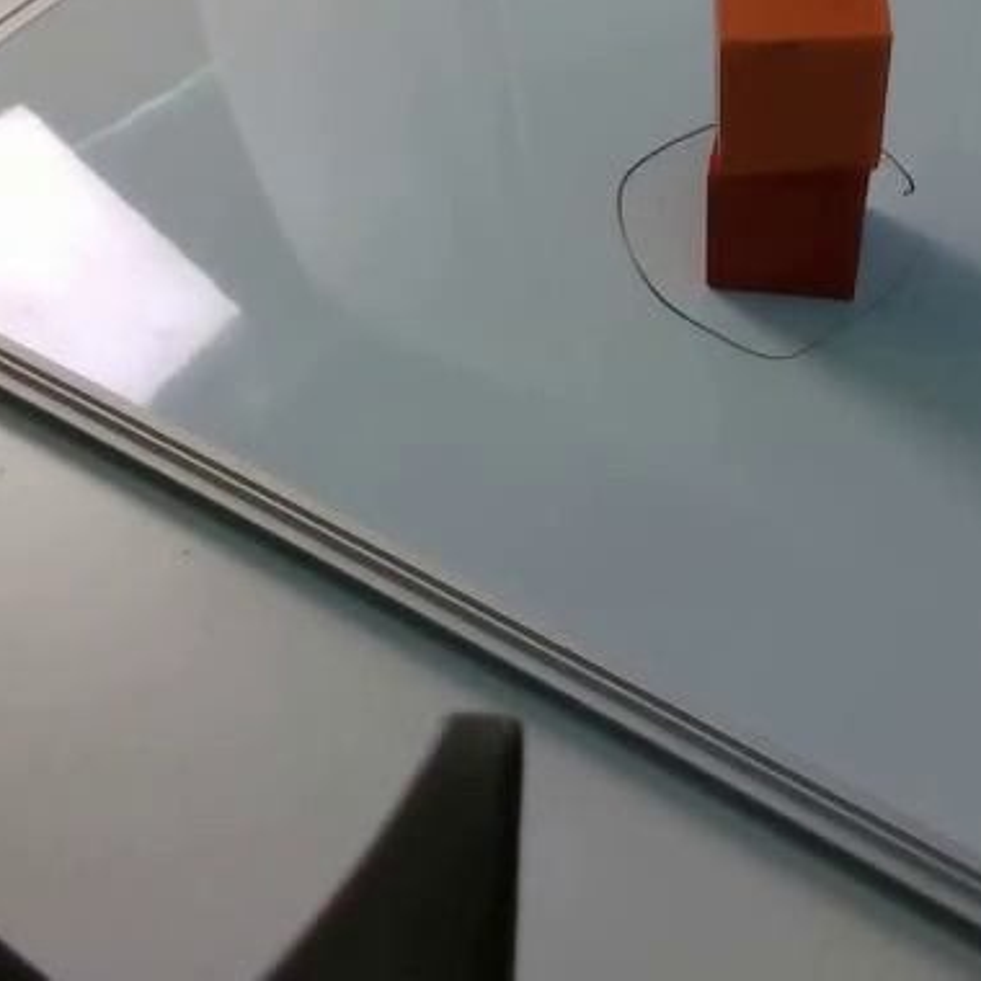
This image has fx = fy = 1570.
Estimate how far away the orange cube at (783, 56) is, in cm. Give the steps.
Actual size ≈ 4.9 cm
Endpoints: (716, 56), (889, 56)
Size in pixels = 889 - 716 = 173 px
Depth = focal length * actual size / size in pixels = 1570 * 4.9 / 173 = 44.5 cm
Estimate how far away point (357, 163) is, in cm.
58.4
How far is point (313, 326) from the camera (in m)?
0.530
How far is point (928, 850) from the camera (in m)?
0.397
